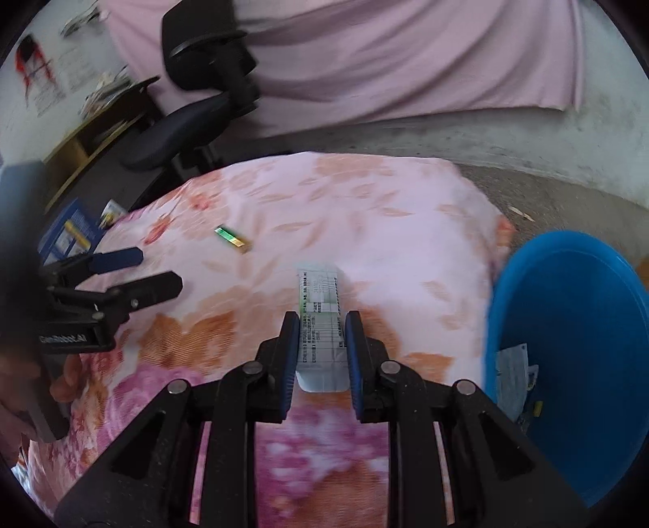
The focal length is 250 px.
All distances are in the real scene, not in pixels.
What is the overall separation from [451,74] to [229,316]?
94.5 centimetres

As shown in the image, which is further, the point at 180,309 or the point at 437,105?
the point at 437,105

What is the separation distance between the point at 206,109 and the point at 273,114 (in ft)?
1.372

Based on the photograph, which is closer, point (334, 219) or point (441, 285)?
point (441, 285)

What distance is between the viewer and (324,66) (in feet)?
2.272

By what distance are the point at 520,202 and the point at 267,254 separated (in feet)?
3.418

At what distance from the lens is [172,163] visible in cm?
127.9

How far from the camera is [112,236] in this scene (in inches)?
9.72

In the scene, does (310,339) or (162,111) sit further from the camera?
(162,111)

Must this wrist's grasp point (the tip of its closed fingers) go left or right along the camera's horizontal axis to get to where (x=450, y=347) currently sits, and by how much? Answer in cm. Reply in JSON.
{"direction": "right", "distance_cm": 6.4}

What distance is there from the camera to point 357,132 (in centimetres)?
96.0

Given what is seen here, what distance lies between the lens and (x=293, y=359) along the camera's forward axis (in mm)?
92

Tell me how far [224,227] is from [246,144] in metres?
1.084

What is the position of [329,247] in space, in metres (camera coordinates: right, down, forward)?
(0.007, -0.008, 0.172)

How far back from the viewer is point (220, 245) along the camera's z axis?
0.672ft

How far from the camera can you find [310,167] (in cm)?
23.5

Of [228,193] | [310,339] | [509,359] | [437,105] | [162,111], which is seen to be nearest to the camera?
[310,339]

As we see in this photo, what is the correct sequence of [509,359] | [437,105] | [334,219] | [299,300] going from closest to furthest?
1. [299,300]
2. [334,219]
3. [509,359]
4. [437,105]

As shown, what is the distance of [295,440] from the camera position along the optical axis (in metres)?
0.090

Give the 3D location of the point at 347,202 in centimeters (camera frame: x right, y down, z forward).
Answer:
(2.2, -4.5, 19.6)

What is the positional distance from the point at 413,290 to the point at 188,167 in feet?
2.891

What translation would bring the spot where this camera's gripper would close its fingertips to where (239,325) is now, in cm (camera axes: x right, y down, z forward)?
(-5.0, 0.4, 1.3)

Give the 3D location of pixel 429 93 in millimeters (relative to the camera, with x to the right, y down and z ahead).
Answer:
(390, -587, 680)

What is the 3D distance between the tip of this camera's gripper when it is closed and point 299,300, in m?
0.025

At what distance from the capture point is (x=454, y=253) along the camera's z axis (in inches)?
5.64

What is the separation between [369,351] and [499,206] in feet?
3.224

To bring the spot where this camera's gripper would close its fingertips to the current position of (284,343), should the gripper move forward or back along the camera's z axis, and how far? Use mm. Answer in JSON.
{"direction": "back", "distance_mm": 35}
